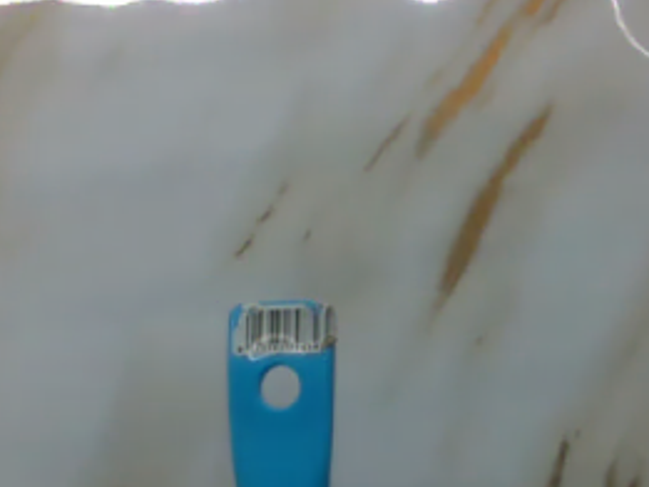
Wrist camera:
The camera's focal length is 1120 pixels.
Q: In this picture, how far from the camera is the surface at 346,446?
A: It's 31.3 cm away.
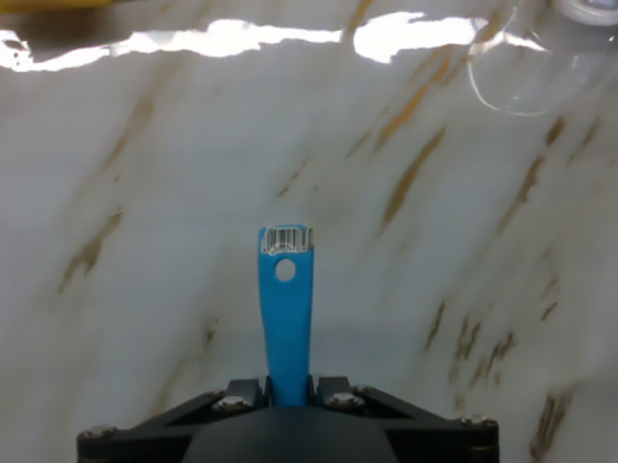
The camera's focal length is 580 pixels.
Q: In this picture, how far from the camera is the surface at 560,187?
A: It's 34.1 cm away.
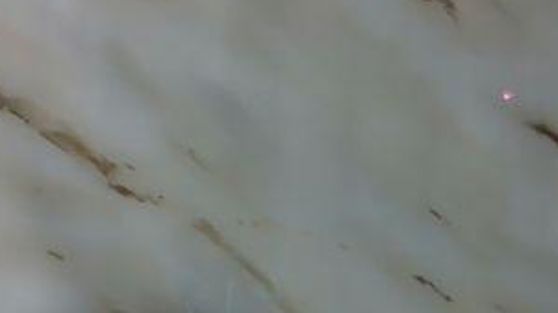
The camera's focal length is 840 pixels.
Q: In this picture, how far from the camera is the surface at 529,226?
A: It's 42.4 cm away.
